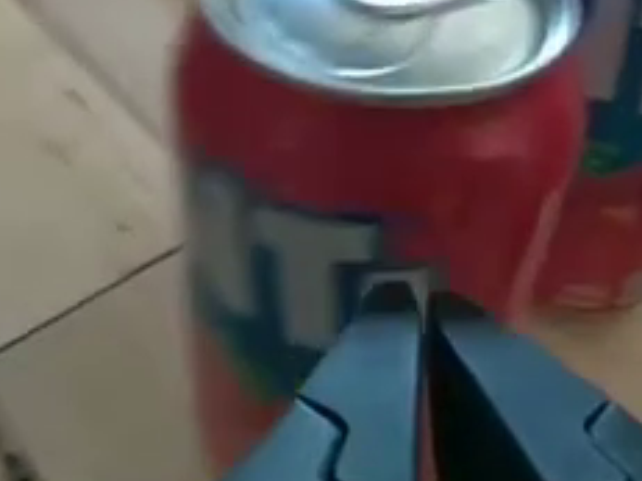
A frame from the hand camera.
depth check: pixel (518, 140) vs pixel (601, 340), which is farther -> pixel (601, 340)
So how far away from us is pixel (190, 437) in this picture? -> 22 cm
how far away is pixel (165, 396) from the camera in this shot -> 23 cm
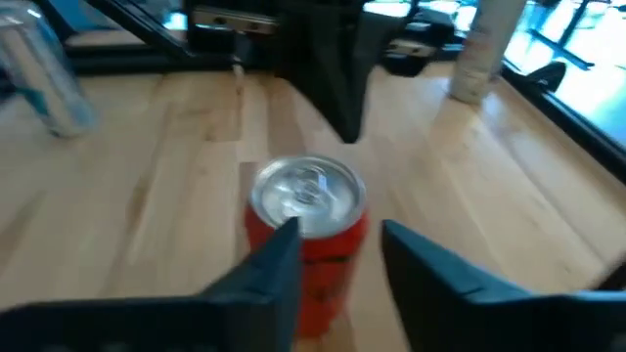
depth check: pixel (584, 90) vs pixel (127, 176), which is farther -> pixel (584, 90)
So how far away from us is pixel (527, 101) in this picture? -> 46 cm
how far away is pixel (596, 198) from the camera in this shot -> 33 cm
